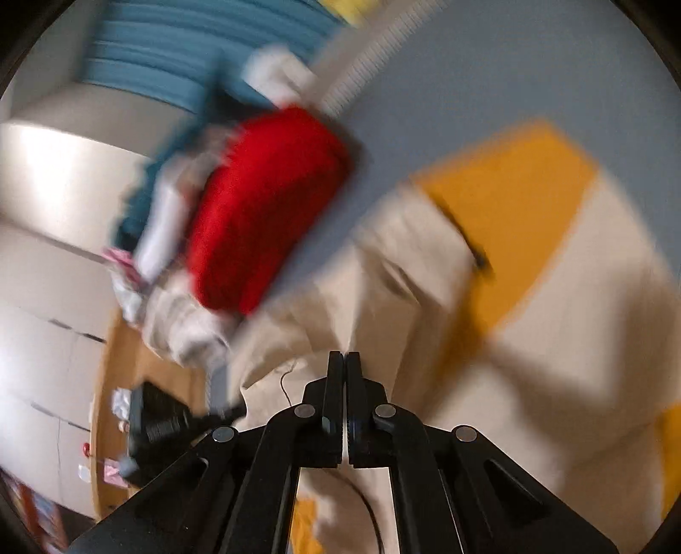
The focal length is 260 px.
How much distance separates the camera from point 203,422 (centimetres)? Its depth is about 18.5 centimetres.
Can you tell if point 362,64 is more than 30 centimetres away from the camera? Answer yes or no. yes
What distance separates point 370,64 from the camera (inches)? Close to 24.3 inches.
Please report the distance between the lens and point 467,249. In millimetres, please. Looks like 219 millimetres.
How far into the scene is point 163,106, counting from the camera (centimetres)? That's 100.7 centimetres.
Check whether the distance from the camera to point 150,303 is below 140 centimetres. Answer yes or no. yes
